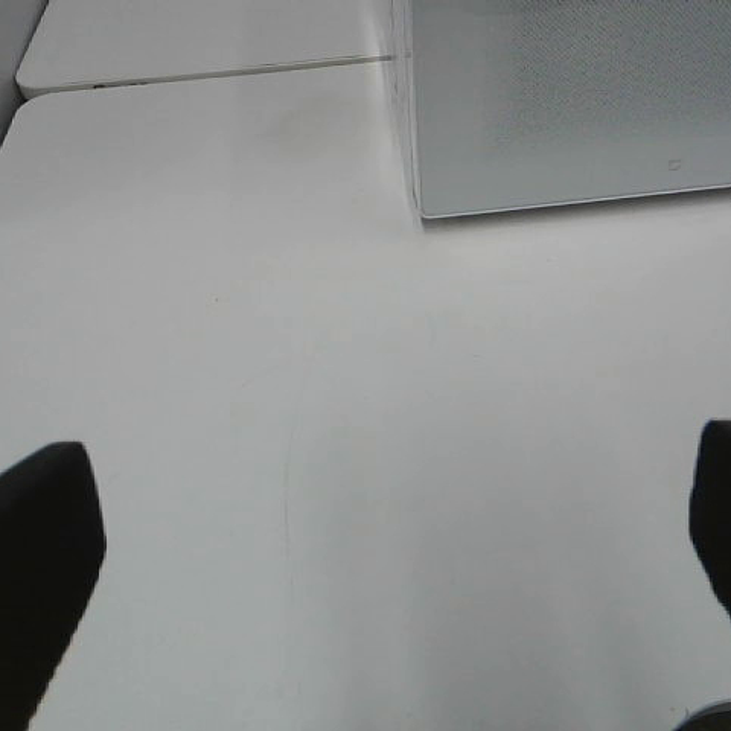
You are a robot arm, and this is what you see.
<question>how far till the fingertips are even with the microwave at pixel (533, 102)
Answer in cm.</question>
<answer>38.0 cm</answer>
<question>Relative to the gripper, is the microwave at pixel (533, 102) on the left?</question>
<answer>no</answer>
